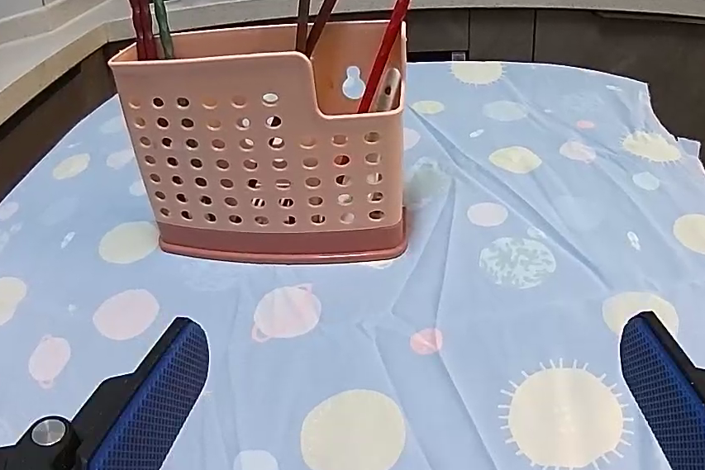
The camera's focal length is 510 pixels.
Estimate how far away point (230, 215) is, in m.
0.32
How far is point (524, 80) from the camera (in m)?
0.59
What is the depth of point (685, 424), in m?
0.08
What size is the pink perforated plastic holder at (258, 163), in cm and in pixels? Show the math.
Real span ≈ 15.9 cm
Edge pixels: (252, 27), (267, 262)
Apparent span = sqrt((267 - 252)^2 + (262 - 27)^2) = 235 px
